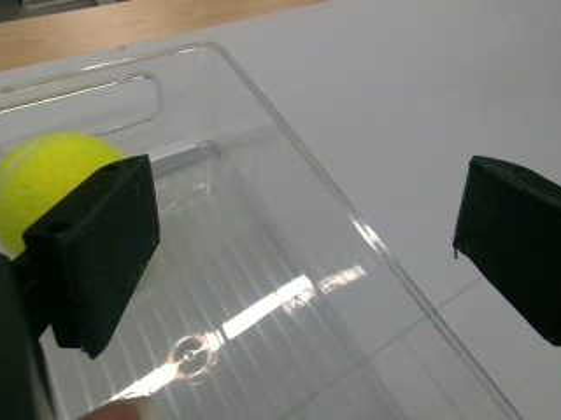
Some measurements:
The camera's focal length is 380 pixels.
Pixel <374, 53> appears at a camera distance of 352 millimetres.
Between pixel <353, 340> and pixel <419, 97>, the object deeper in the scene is pixel <419, 97>.
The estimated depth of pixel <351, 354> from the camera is 194 millimetres.
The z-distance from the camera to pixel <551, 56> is 396 millimetres.
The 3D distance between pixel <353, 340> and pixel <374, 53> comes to 268 millimetres.
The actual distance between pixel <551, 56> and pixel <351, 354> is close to 398 millimetres.
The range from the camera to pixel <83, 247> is 70 millimetres.
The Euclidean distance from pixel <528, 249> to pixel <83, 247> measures 88 millimetres.
